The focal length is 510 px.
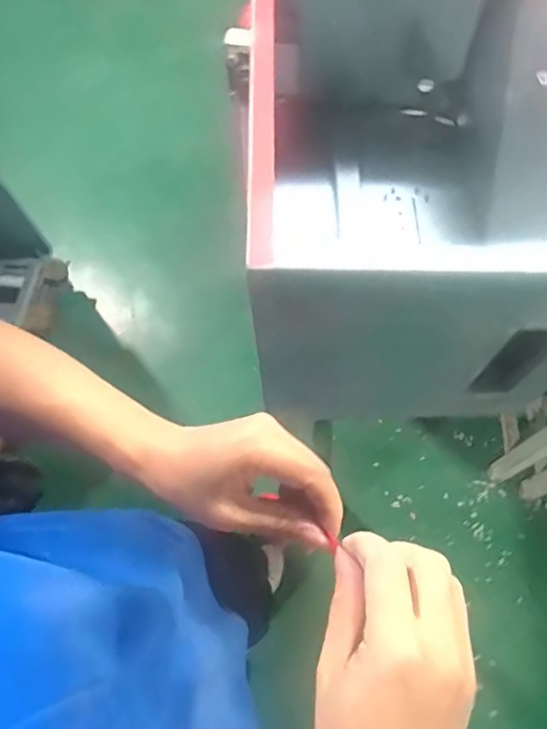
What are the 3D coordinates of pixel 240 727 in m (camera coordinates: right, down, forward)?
(-0.026, 0.329, 0.480)

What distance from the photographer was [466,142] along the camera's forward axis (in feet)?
2.607

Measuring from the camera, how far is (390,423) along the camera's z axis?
1.310 metres

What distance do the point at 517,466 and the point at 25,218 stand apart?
1314 millimetres

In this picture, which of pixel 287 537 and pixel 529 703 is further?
pixel 529 703

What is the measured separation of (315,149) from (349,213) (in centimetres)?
14.6

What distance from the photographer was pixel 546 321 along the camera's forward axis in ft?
1.243

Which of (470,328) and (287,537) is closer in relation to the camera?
(287,537)

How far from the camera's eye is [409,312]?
1.222 feet

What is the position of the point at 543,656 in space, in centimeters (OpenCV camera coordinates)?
(60.8, 65.4, 110.3)

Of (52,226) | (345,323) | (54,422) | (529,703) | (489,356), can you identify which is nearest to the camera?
(54,422)

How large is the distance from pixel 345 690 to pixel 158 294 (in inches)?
60.72

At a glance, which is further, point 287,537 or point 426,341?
point 426,341

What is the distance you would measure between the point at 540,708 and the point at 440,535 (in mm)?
397

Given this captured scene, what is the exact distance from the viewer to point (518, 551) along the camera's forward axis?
3.966ft

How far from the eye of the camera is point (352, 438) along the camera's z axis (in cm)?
132.8

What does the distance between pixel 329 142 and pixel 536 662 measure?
117.4 cm

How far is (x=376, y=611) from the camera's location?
20.8 cm

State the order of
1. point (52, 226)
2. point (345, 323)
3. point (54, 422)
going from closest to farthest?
1. point (54, 422)
2. point (345, 323)
3. point (52, 226)

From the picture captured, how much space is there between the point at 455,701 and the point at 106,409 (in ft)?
0.741

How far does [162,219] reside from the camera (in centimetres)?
167.0

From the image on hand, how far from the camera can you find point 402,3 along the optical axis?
2.163 ft

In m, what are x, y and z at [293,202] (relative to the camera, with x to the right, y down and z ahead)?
(0.033, -0.242, 0.757)
